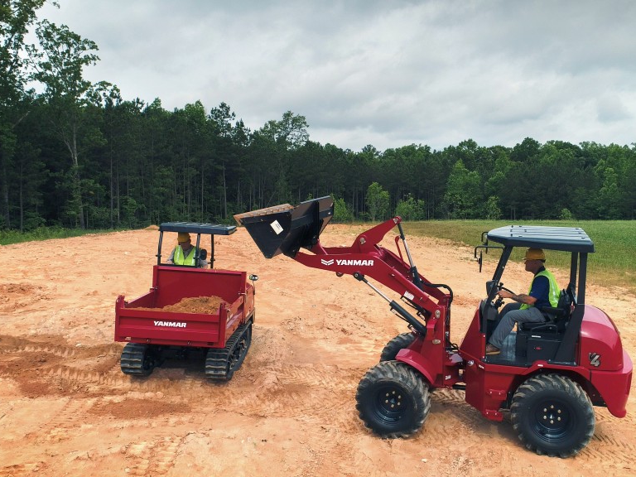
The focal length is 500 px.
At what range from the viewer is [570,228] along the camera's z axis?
658 centimetres

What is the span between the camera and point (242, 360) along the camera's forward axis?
28.1 ft

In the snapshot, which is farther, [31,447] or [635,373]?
[635,373]

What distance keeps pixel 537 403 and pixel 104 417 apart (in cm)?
524

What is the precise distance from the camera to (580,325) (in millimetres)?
5363

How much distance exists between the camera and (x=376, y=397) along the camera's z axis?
593 cm

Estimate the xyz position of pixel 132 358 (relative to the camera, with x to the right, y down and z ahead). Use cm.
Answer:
(-271, 177, 758)

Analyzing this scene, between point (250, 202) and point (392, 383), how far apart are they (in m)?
57.7

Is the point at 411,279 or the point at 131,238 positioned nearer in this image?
the point at 411,279

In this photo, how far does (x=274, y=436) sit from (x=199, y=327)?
6.90ft

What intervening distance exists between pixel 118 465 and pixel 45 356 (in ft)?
14.2

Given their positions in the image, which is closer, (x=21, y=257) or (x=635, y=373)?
(x=635, y=373)

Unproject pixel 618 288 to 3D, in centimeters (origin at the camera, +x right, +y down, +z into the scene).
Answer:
(1054, 176, 1674)

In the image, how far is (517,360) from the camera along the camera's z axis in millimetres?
5698

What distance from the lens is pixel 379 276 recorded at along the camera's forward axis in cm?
607

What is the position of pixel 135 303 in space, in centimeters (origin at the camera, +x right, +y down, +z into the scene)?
(-290, 104, 825)

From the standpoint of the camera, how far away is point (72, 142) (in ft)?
138

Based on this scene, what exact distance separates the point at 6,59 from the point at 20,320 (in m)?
32.7

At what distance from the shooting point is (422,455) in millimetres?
5515

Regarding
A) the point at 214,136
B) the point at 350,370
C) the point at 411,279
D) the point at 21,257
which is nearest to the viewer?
the point at 411,279

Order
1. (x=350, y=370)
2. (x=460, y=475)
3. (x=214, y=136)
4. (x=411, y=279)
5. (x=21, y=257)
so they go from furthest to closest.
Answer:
1. (x=214, y=136)
2. (x=21, y=257)
3. (x=350, y=370)
4. (x=411, y=279)
5. (x=460, y=475)

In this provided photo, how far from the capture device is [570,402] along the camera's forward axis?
527 centimetres

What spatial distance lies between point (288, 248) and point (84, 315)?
22.9 feet
